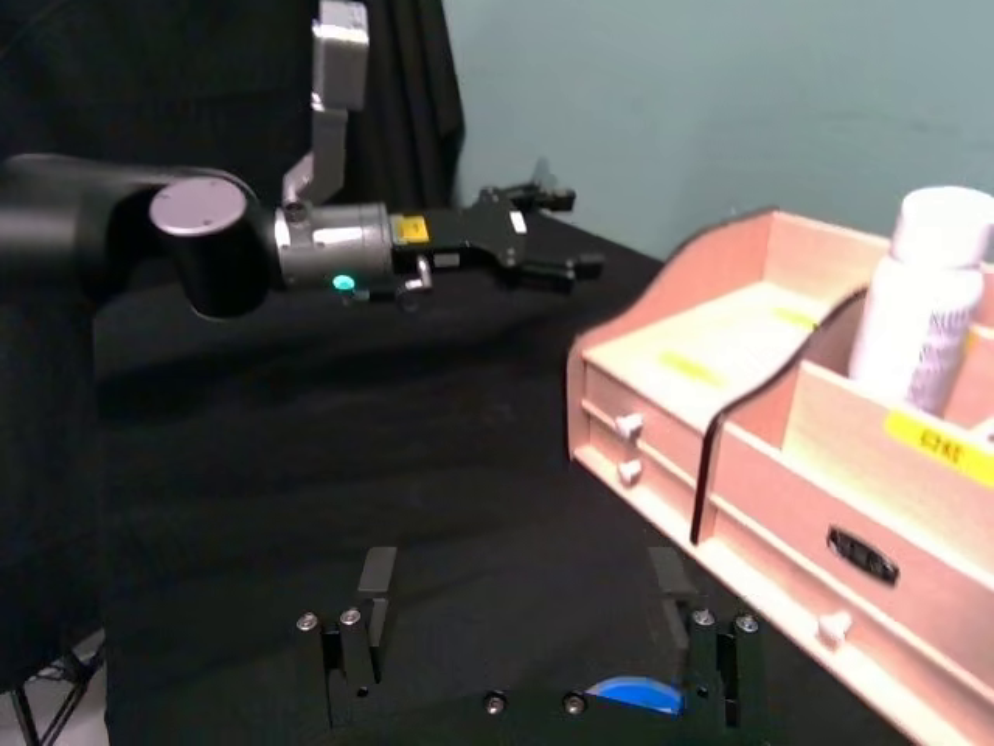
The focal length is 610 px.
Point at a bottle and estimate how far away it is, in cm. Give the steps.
Location: (926, 288)
Opposite edges: (891, 399), (959, 187)
Span in pixels = sqrt((959 - 891)^2 + (399 - 187)^2) = 223 px
Actual span: about 9.9 cm
Depth = focal length * actual span / span in pixels = 610 * 9.9 / 223 = 27.1 cm
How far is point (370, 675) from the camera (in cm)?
12.6
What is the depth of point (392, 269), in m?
0.425
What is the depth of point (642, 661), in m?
0.296
